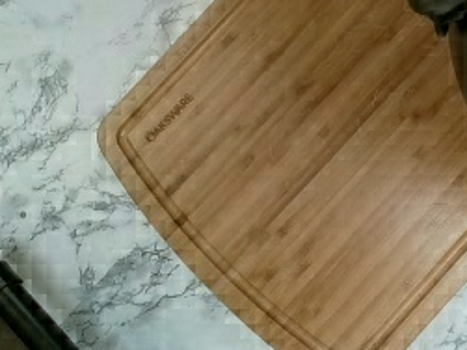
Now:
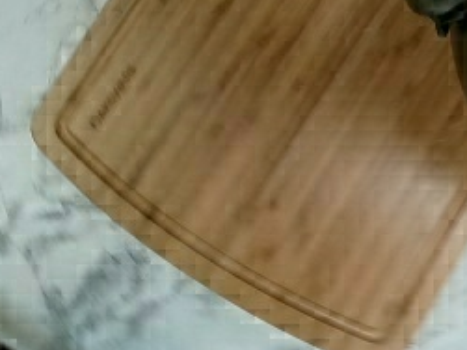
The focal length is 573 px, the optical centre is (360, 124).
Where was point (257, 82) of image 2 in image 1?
[289, 125]
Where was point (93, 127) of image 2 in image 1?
[148, 140]
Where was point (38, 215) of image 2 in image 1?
[88, 203]
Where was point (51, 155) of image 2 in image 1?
[108, 157]
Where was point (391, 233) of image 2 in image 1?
[380, 278]
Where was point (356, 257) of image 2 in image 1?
[345, 293]
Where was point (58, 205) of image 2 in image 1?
[106, 198]
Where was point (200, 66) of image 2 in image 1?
[244, 102]
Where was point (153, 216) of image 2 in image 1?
[181, 223]
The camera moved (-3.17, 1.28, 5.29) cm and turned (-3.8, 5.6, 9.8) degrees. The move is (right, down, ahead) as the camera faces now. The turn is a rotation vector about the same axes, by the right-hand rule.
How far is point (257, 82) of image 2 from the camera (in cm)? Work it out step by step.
In image 1: (289, 125)
Lens distortion: small
Corrected for the turn = (289, 125) rotated by (3.8, -5.6, -9.8) degrees = (229, 104)
Parallax in x = 229 - 257 = -28 px
Pixels from centre = 229 - 360 = -131 px
Depth = (focal length · move right - pixels from centre · move ahead) / parallax = (573 · (-3.17) - (-131) · 5.29) / (-28) = (-1816.41 - (-692.99)) / (-28) = -1123.42 / (-28) = 40.1 cm
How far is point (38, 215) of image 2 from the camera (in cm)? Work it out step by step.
In image 1: (88, 203)
Lens distortion: small
Corrected for the turn = (88, 203) rotated by (3.8, -5.6, -9.8) degrees = (35, 220)
Parallax in y = 220 - 215 = 5 px, too small to triangulate
Estimated depth ≈ 41.0 cm
